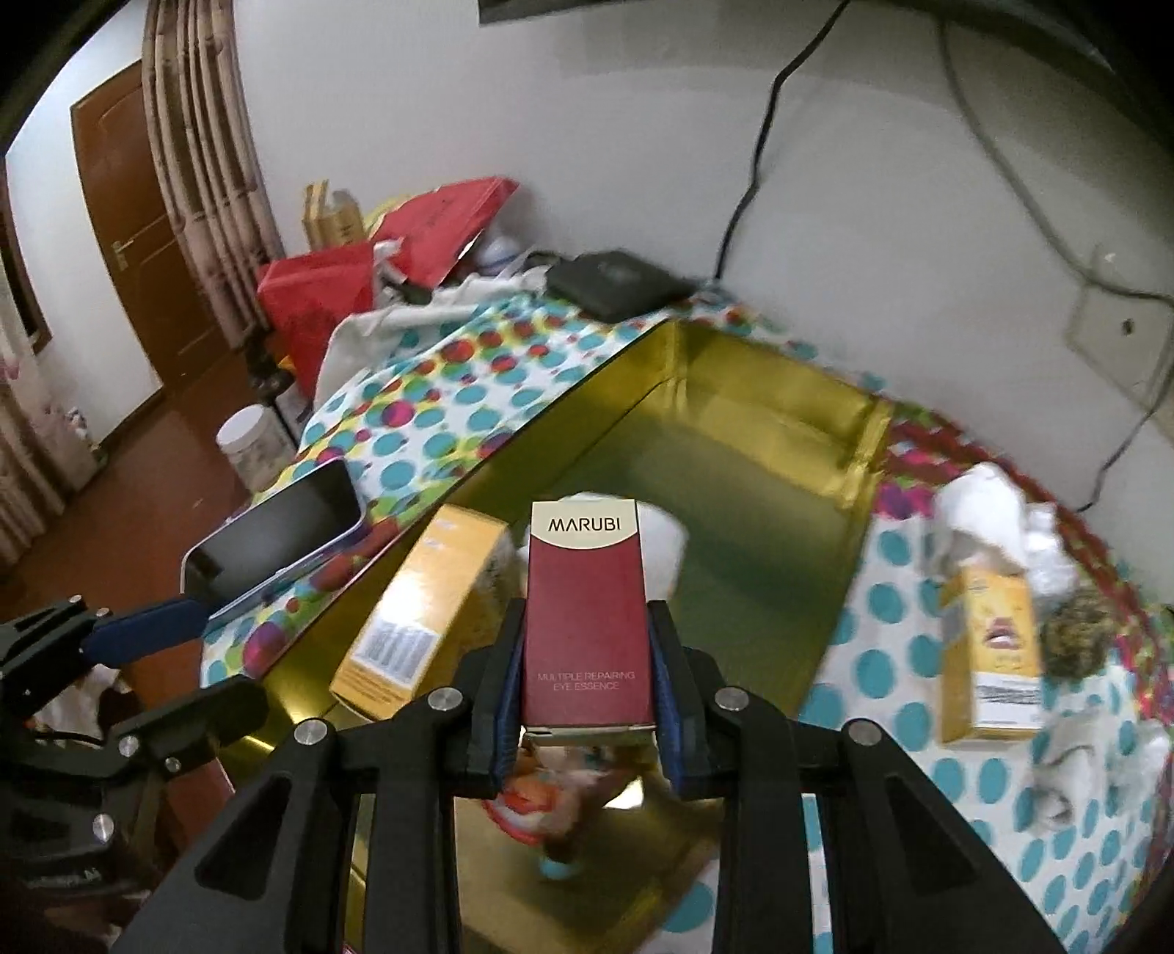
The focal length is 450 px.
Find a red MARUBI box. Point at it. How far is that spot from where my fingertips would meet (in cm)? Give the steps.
Where the fingertips would meet: at (588, 624), depth ≈ 12.9 cm
Red MARUBI box: at (585, 610), depth ≈ 10.3 cm
Ahead = object depth - fingertip depth = 10.3 - 12.9 = -2.6 cm
Right of the fingertips ≈ -0.1 cm
Down from the fingertips ≈ -1.1 cm
Straight-line distance = √(ahead² + right² + down²) = √((-2.6)² + (-0.1)² + (-1.1)²) = 2.8 cm
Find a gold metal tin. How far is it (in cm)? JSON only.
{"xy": [771, 434], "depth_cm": 26.8}
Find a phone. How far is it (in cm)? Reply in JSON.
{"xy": [279, 536], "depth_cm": 23.3}
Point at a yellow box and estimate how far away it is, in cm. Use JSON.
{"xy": [426, 610], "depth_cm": 14.3}
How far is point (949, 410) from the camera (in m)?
0.283
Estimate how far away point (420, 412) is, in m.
0.317
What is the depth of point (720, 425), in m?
0.276
